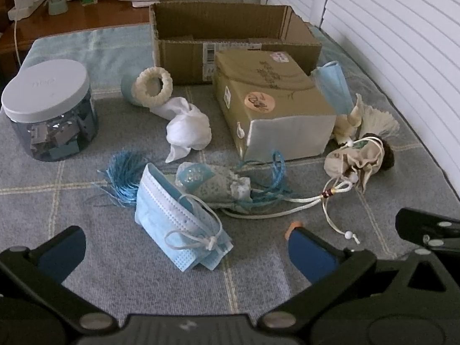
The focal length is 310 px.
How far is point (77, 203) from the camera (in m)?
0.276
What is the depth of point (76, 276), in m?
0.225
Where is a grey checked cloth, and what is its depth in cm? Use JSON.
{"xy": [37, 209], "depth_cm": 26.9}
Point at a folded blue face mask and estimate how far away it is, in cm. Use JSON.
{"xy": [179, 222], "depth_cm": 22.4}
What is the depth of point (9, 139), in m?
0.333
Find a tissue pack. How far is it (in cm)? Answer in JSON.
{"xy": [271, 100], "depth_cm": 28.4}
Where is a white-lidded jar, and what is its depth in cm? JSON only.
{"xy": [49, 109], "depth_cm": 26.6}
